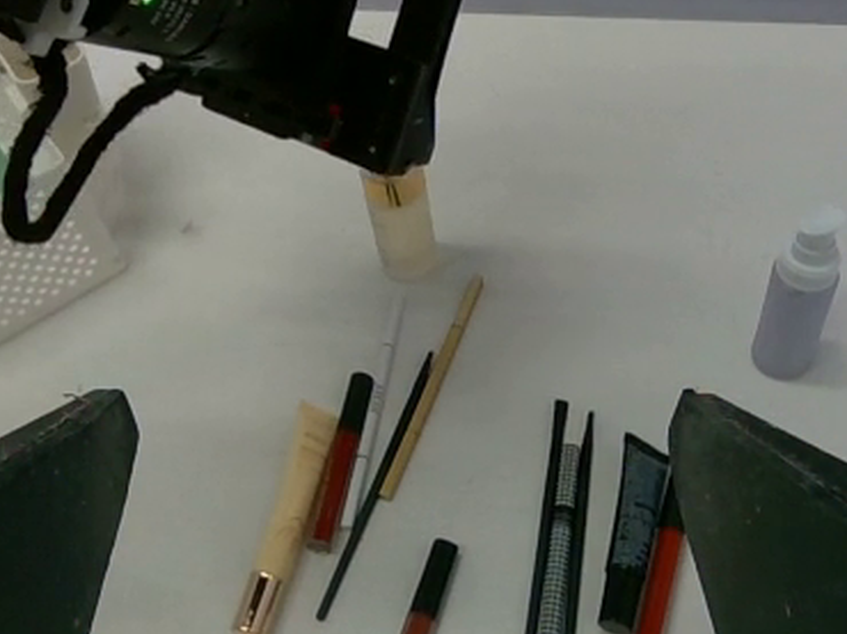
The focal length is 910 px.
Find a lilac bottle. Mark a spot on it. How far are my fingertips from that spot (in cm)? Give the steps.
Where the fingertips would meet: pixel (394, 411), depth ≈ 14.9 cm
Lilac bottle: pixel (806, 271), depth ≈ 42.0 cm
Forward = object depth - fingertip depth = 42.0 - 14.9 = 27.1 cm
Right of the fingertips ≈ 19.3 cm
Down from the fingertips ≈ -2.7 cm
Straight-line distance = √(forward² + right² + down²) = √(27.1² + 19.3² + (-2.7)²) = 33.4 cm
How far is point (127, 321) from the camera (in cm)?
57.4
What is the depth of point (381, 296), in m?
0.555
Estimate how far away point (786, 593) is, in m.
0.103
